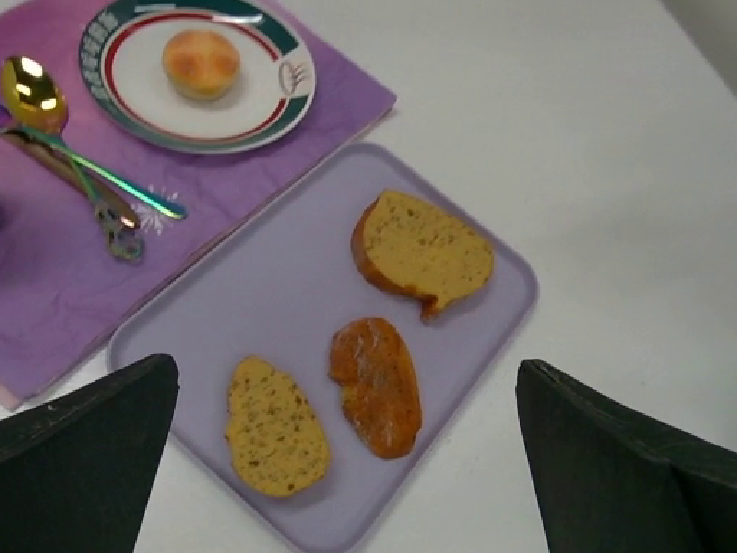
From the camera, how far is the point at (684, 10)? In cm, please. 81.9 cm
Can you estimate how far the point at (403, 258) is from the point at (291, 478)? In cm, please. 19.3 cm
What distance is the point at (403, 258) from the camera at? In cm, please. 45.3 cm
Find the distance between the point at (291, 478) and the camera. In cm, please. 34.6 cm
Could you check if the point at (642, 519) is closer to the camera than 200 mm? yes
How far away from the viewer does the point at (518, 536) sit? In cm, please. 39.5 cm
